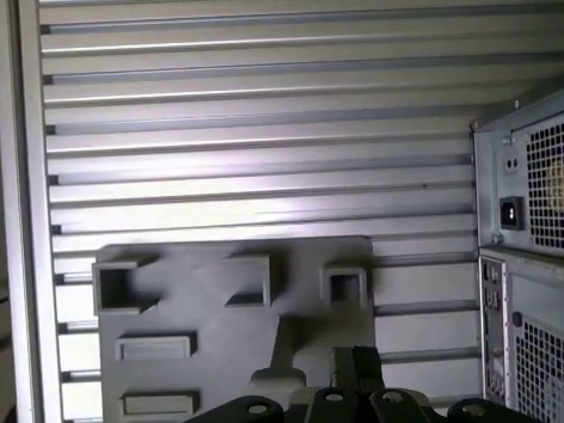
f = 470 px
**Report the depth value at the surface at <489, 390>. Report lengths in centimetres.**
35.1 cm

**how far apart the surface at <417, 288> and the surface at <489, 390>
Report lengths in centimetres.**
9.4 cm

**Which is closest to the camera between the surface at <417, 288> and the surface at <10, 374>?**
the surface at <417, 288>

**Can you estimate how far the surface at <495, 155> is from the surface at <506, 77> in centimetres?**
6.9 cm

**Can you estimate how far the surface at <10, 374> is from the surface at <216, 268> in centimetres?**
112.7 cm

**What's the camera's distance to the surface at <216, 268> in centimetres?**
37.4 cm

